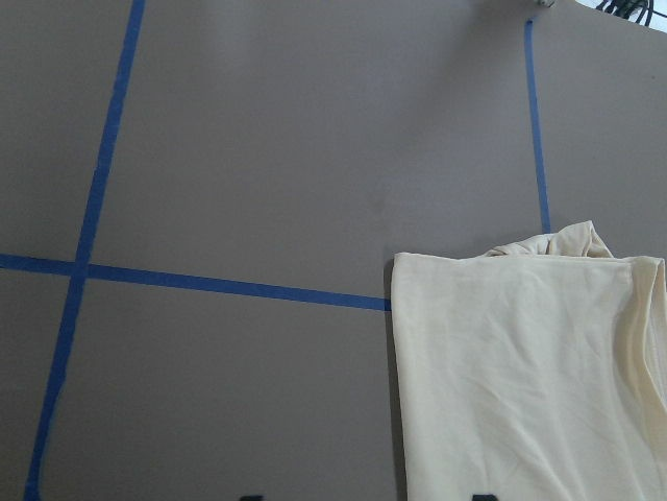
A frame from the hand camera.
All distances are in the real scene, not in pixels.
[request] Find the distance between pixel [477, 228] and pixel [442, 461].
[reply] 20.5 cm
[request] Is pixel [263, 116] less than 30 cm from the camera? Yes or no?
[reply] no
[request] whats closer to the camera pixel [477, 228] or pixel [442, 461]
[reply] pixel [442, 461]
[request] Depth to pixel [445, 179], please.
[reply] 45.3 cm
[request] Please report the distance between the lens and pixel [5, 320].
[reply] 31.4 cm
